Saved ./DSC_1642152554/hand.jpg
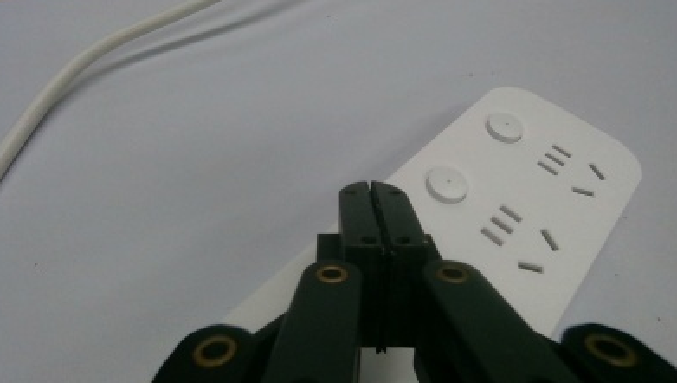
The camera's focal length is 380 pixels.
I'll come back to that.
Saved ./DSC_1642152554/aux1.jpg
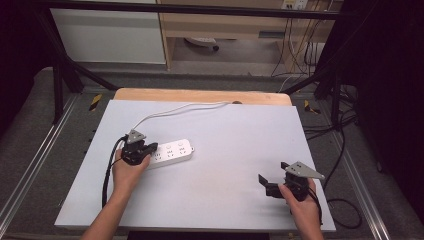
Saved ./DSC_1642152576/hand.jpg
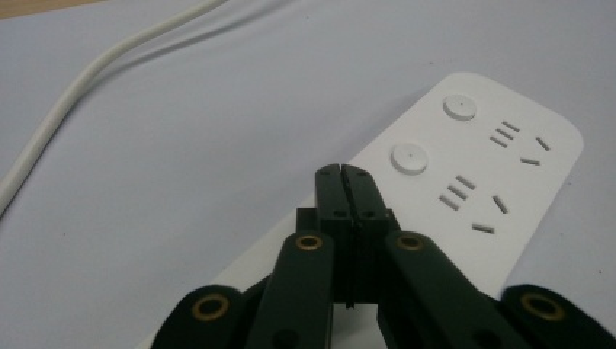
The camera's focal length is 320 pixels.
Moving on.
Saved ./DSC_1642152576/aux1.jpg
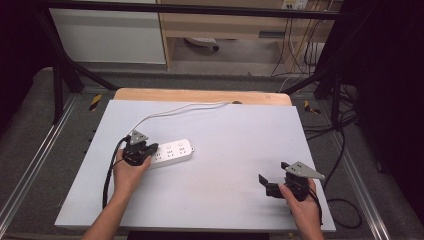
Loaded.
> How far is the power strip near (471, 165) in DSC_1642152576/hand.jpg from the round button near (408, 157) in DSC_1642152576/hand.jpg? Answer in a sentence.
I get 0.026 m.
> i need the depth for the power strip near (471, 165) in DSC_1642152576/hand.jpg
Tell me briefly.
0.127 m, roughly.
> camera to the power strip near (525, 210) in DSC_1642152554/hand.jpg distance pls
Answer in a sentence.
Its depth is about 0.129 m.
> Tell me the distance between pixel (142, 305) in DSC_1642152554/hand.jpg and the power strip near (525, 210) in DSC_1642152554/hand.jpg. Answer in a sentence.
It's about 0.137 m.
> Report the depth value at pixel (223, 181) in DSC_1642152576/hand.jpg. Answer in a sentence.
It's 0.156 m away.
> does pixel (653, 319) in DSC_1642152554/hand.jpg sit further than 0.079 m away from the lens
Yes
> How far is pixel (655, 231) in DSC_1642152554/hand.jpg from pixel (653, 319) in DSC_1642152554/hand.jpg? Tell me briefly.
0.044 m
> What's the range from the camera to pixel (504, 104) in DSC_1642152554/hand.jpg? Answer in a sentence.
I'd estimate 0.161 m.
